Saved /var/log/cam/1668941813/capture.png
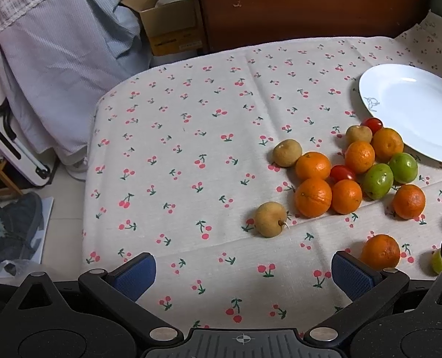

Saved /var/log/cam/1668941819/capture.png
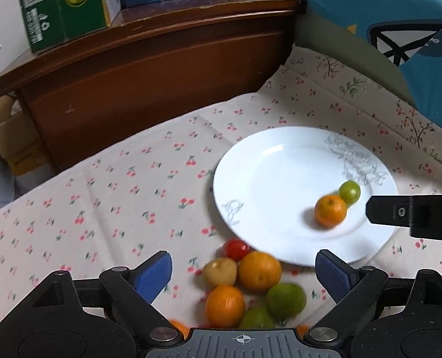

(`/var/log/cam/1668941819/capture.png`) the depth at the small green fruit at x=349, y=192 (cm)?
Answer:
25.2
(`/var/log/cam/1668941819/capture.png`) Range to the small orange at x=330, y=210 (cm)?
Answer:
23.4
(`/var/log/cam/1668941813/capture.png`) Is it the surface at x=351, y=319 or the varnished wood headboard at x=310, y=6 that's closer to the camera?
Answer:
surface at x=351, y=319
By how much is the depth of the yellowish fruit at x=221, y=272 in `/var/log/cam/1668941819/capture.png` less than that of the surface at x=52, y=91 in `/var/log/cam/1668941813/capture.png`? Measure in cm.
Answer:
31.0
